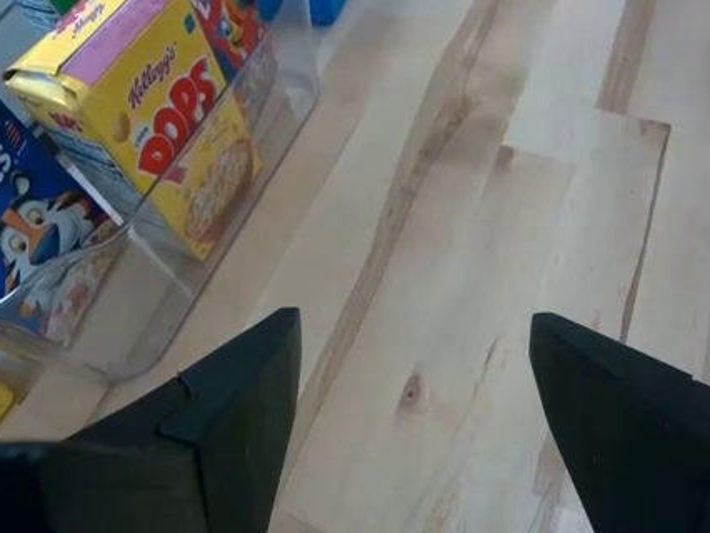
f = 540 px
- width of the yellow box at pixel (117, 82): 7.8 cm.
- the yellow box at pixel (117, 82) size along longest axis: 12.2 cm.
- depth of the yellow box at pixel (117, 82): 20.7 cm.
